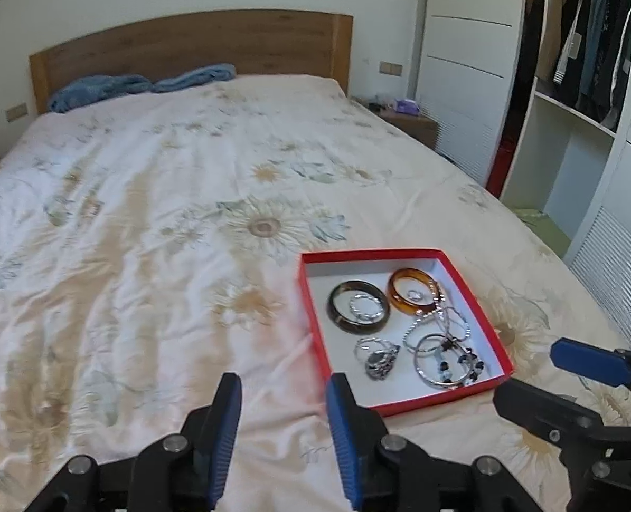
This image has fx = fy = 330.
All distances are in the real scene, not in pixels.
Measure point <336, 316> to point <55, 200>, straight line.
Looks like 62.1 centimetres.
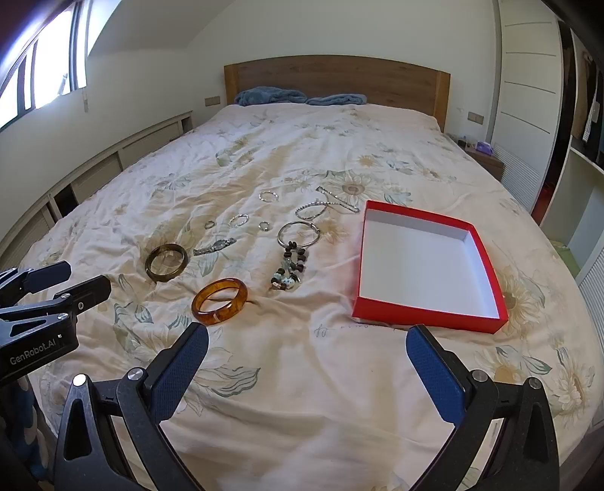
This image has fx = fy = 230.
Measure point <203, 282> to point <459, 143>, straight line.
Looks like 200.1 centimetres.
